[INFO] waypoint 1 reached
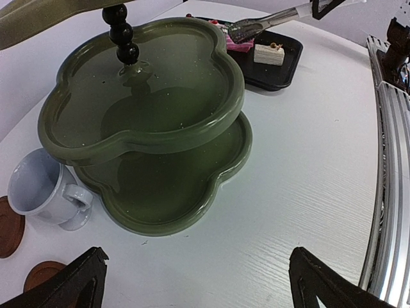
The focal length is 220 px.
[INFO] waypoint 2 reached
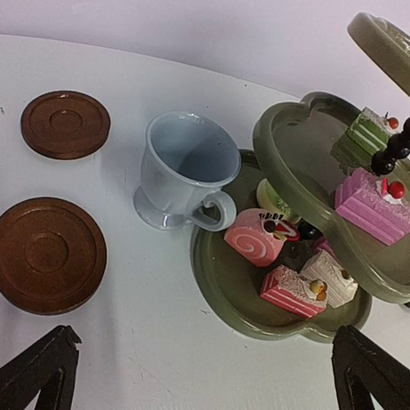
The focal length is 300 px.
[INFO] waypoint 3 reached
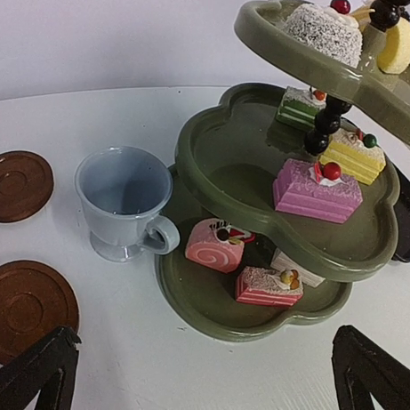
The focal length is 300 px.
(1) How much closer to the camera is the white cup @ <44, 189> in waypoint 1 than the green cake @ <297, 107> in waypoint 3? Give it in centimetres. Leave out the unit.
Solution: 5.9
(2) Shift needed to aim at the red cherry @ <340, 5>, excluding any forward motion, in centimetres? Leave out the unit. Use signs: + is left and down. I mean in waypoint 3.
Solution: -9.4, -13.2
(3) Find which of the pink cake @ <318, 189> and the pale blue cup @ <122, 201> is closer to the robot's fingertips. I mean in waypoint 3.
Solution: pink cake
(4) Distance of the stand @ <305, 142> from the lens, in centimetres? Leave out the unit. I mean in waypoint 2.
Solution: 26.4
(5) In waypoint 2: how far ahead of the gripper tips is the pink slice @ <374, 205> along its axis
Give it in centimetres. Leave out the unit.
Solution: 12.2
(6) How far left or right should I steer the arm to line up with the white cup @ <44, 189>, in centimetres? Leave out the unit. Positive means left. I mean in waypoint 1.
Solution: +21.1
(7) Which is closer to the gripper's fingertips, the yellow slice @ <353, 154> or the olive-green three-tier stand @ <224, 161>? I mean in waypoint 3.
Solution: olive-green three-tier stand
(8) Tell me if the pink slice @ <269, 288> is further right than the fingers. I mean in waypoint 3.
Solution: yes
